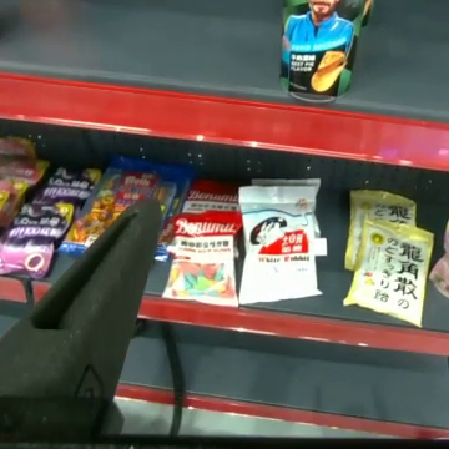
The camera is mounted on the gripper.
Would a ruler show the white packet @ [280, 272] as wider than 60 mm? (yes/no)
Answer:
yes
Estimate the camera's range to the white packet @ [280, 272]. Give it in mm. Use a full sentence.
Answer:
The z-distance from the camera to the white packet @ [280, 272] is 715 mm.
